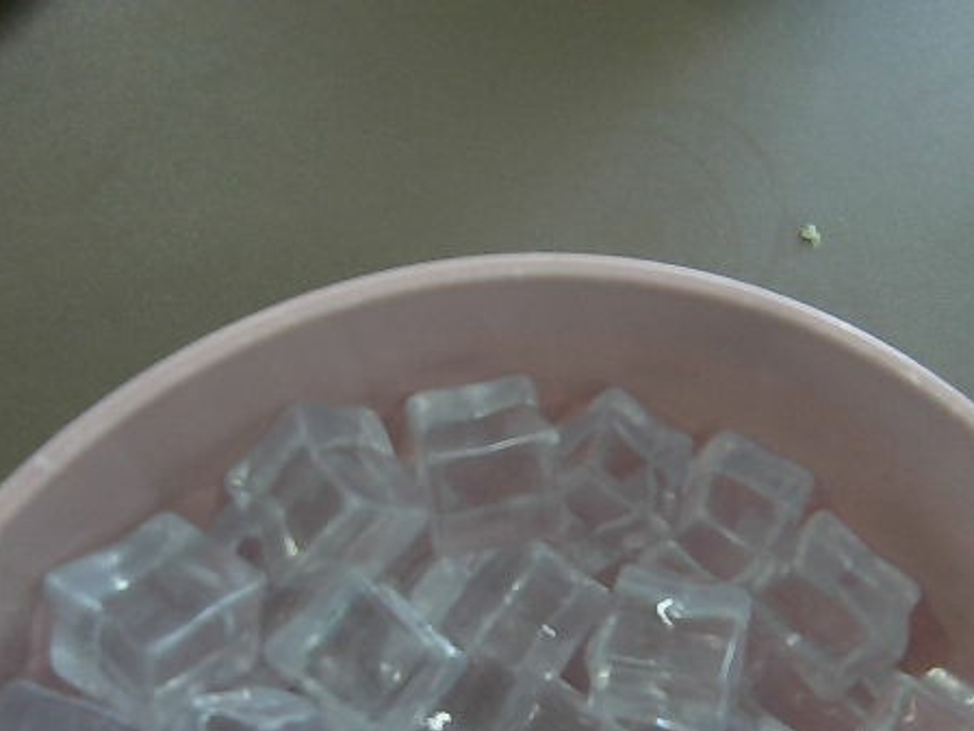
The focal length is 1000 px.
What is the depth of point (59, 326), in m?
0.220
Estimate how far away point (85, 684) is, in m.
0.147
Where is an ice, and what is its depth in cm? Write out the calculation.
Location: (155, 612)
Opposite edges: (63, 678), (240, 560)
Size in pixels = sqrt((240 - 63)**2 + (678 - 560)**2) = 213 px
Real size ~ 3.0 cm
Distance from the camera = focal length * real size / size in pixels = 1000 * 3.0 / 213 = 14.1 cm
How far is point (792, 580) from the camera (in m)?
0.177
